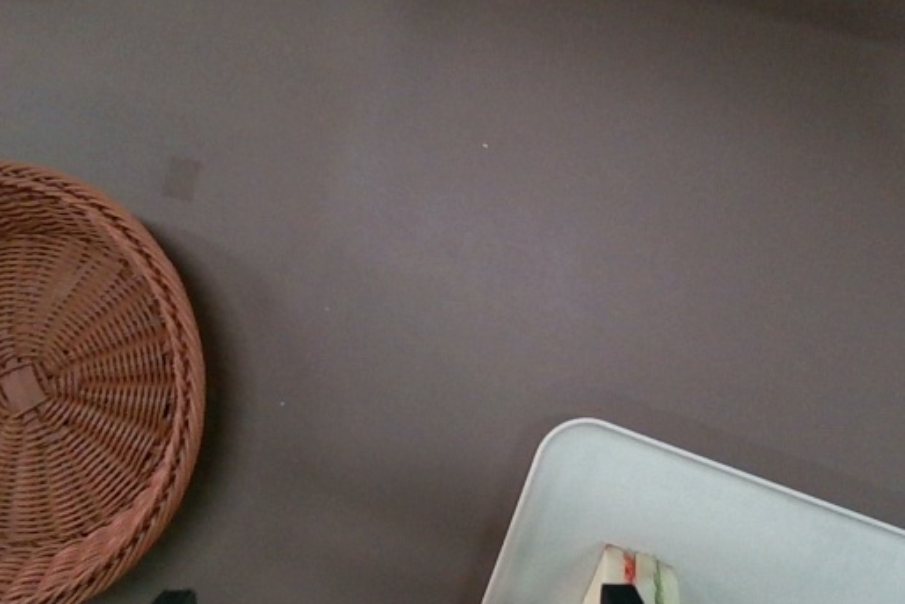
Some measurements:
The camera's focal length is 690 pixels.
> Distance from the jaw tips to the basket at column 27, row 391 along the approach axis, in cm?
30.9 cm forward.
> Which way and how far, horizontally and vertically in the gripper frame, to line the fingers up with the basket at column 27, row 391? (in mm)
The gripper should go 277 mm to the left and 30 mm down.
